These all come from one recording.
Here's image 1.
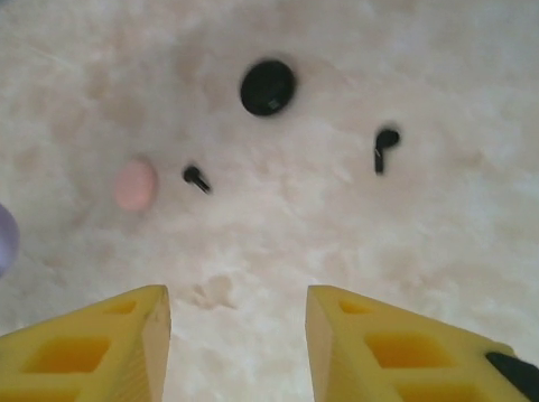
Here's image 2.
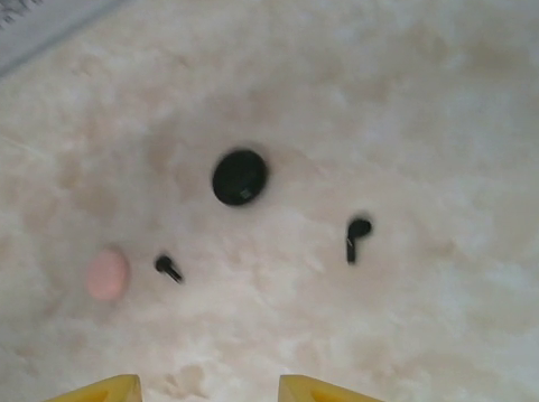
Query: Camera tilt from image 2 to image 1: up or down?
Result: down
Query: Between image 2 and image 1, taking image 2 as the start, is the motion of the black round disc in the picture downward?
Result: no
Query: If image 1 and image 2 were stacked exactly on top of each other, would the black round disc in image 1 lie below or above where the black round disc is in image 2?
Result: above
